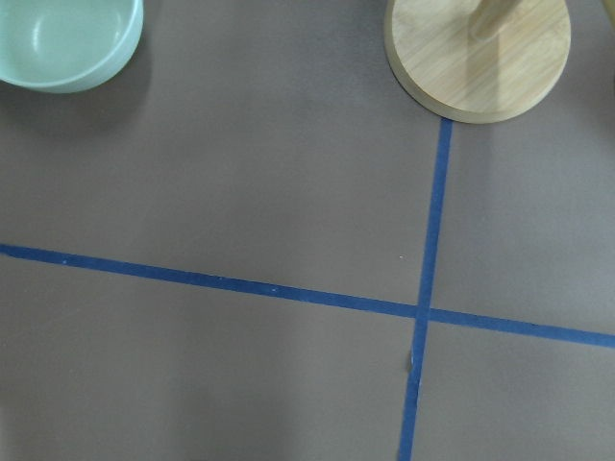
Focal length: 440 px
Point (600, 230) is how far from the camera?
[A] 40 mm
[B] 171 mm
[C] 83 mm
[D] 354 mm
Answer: D
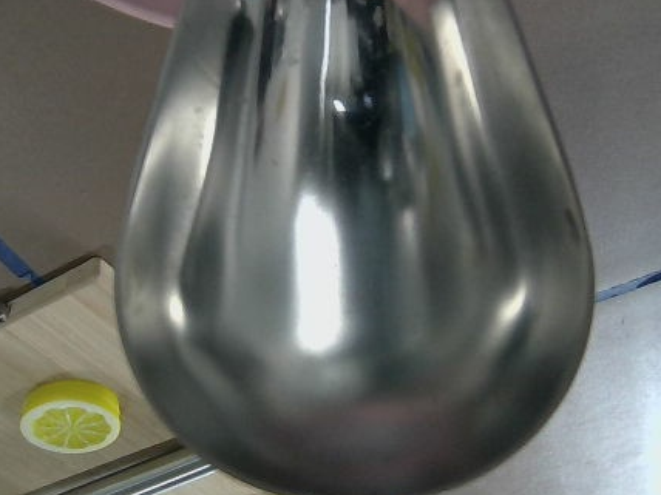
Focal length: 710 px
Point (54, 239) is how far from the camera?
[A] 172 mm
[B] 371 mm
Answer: B
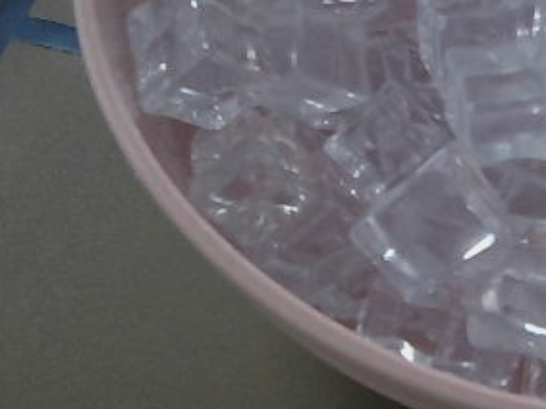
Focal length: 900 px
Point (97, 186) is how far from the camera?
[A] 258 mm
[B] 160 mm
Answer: A
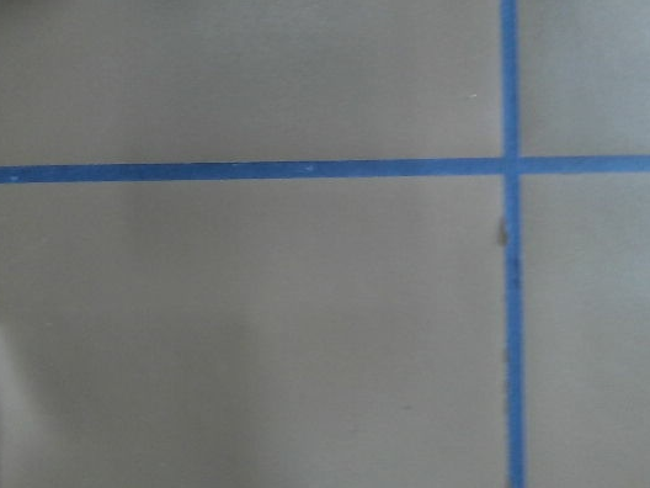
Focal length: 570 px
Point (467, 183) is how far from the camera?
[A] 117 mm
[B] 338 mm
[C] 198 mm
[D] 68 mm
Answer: B
